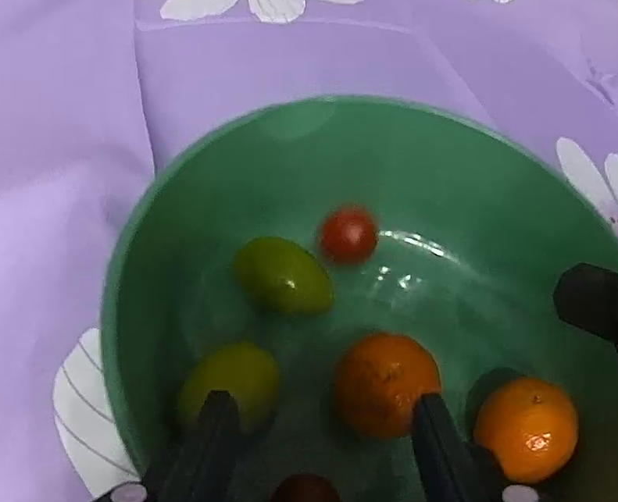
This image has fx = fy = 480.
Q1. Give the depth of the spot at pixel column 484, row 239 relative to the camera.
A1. 0.228 m.

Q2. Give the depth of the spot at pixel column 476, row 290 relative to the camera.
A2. 0.232 m.

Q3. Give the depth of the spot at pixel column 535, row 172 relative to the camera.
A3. 0.199 m.

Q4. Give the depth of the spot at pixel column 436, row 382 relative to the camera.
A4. 0.173 m.

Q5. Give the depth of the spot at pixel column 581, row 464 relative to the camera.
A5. 0.157 m.

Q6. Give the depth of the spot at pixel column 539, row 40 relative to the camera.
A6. 0.486 m.

